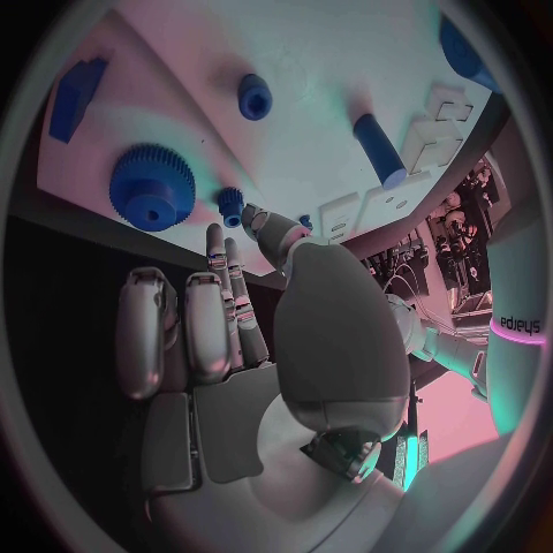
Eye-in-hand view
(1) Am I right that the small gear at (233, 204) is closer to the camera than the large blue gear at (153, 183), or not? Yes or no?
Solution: no
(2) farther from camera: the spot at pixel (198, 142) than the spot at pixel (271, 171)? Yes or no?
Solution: no
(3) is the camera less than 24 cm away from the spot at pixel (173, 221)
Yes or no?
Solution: yes
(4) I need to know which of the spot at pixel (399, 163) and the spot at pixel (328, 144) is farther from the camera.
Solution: the spot at pixel (328, 144)
